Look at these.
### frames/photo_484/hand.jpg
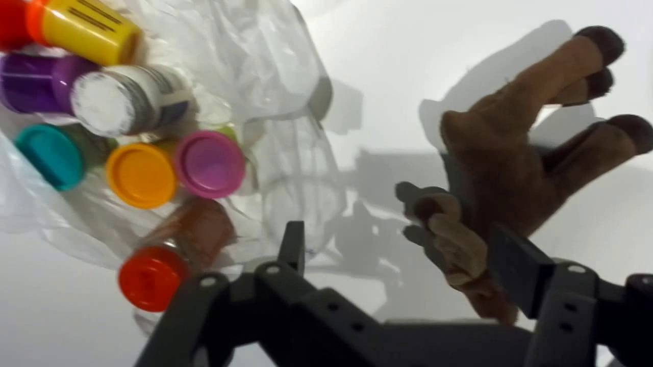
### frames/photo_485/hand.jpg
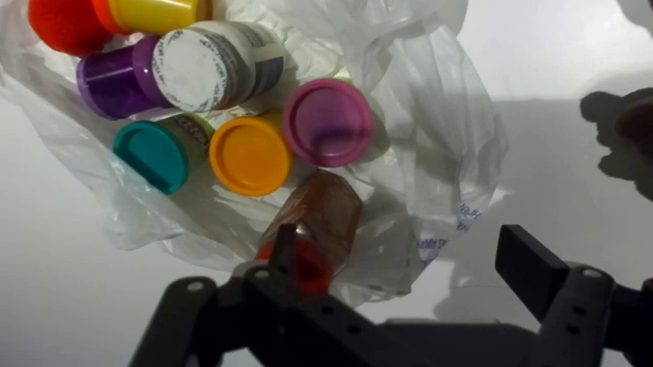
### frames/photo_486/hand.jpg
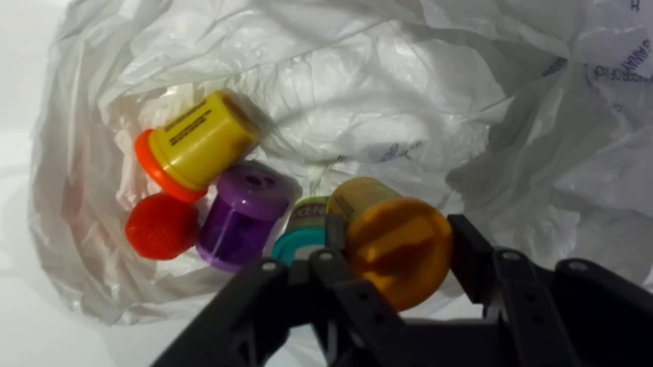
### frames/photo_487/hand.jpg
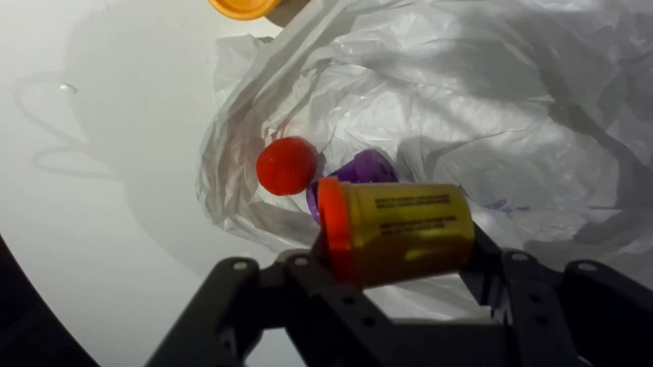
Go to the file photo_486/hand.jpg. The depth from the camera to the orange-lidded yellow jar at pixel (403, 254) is 0.152m.
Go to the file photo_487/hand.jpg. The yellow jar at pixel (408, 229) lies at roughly 0.139m from the camera.
